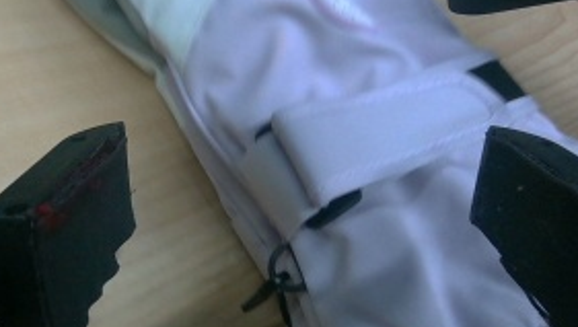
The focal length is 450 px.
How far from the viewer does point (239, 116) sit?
13.5 centimetres

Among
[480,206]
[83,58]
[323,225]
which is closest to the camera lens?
[480,206]

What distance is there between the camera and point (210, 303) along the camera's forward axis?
15.0 centimetres

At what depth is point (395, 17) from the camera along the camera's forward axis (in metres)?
0.154

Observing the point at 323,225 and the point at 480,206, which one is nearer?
the point at 480,206

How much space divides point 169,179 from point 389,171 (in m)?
0.090

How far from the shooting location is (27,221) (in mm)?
60

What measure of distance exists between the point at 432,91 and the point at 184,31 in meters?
0.082

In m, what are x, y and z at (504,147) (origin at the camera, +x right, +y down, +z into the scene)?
(0.040, -0.003, 0.086)

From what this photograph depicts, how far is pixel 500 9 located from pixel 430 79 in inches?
1.39

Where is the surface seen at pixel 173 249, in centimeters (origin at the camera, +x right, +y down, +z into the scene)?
(-4.0, 3.0, 15.5)

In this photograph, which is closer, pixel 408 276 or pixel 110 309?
pixel 408 276

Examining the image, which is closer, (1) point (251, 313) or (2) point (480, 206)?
(2) point (480, 206)

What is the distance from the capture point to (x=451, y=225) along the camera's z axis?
0.113 m

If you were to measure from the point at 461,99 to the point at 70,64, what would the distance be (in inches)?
5.92

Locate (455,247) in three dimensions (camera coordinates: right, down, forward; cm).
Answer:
(3.9, 2.0, 11.0)

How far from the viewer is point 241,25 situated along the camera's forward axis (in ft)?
0.473

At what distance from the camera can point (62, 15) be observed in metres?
0.190

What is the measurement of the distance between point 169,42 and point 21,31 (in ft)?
0.269

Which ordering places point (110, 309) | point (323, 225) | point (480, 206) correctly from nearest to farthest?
point (480, 206), point (323, 225), point (110, 309)

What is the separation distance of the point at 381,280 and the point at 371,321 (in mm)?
10

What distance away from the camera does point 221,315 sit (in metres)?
0.150

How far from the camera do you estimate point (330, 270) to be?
0.387ft
